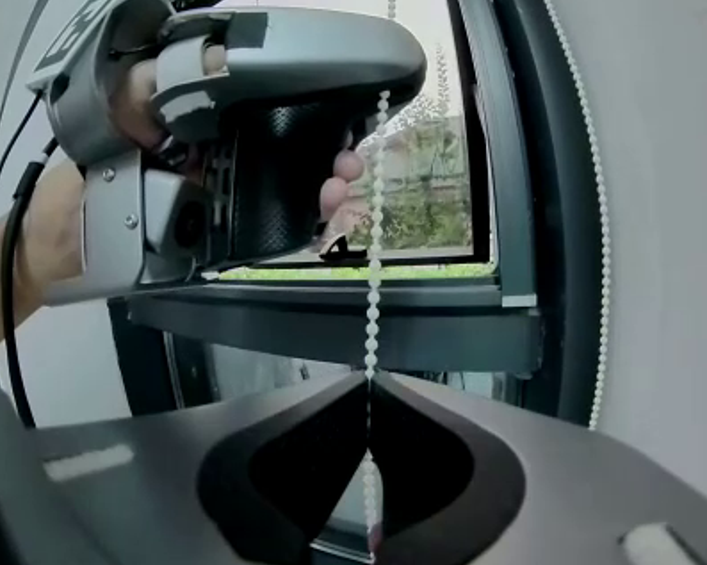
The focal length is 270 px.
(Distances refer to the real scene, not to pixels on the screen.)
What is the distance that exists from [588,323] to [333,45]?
0.257 m

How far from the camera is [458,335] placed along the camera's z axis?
0.263 metres

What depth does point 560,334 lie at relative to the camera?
194 mm

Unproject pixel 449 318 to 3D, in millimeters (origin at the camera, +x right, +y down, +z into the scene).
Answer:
(97, 38, 263)

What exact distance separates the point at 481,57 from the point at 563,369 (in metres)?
0.313

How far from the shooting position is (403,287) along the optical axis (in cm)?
27.3

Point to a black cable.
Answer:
[9, 277]

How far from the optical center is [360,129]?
0.126 meters

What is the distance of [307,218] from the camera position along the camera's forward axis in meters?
0.135

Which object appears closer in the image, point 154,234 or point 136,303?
point 154,234

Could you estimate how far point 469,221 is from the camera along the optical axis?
0.521m

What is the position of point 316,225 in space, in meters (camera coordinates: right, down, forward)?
(-0.020, -0.029, 0.137)

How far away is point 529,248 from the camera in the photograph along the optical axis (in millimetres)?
217

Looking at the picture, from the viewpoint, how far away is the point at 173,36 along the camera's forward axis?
0.090 metres

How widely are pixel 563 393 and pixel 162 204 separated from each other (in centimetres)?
30.6

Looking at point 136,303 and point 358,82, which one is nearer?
point 358,82

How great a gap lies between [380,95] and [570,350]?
235 millimetres

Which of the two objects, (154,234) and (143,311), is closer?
(154,234)
